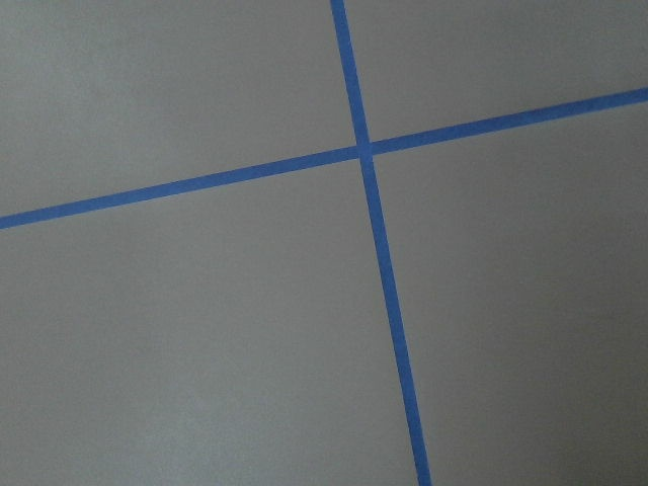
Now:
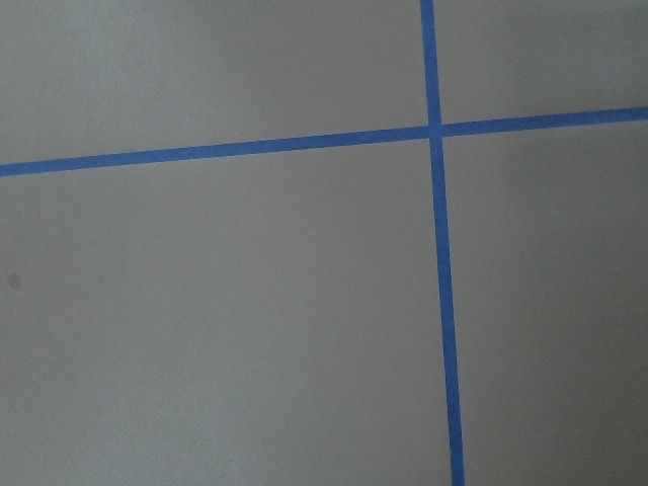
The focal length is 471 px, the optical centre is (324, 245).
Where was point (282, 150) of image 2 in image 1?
[217, 185]
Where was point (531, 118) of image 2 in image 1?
[458, 127]
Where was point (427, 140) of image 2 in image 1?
[357, 160]
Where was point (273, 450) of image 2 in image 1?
[243, 481]
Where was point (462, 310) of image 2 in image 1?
[411, 326]
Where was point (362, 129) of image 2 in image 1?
[292, 156]
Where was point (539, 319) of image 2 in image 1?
[488, 327]
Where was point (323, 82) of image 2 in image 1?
[248, 113]
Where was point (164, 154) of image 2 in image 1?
[102, 202]
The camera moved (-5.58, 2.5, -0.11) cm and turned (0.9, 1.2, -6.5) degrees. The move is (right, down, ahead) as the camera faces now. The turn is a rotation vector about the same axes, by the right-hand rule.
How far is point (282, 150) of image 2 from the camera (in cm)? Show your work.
In image 1: (217, 185)
Lens distortion: small
Without the rotation = (217, 185) rotated by (-0.9, -1.2, 6.5) degrees = (214, 180)
Parallax in x = 214 − 282 = -68 px
Pixels from centre = 214 − 324 = -110 px
Depth = (focal length × move right − pixels from centre × move ahead) / parallax = (471 × (-5.58) − (-110) × (-0.11)) / (-68) = (-2628.18 − 12.1) / (-68) = -2640.28 / (-68) = 38.8 cm
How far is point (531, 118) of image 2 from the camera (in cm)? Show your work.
In image 1: (458, 127)
Lens distortion: small
Without the rotation = (458, 127) rotated by (-0.9, -1.2, 6.5) degrees = (459, 151)
Parallax in x = 459 − 531 = -72 px
Pixels from centre = 459 − 324 = 135 px
Depth = (focal length × move right − pixels from centre × move ahead) / parallax = (471 × (-5.58) − 135 × (-0.11)) / (-72) = (-2628.18 − (-14.85)) / (-72) = -2613.33 / (-72) = 36.3 cm
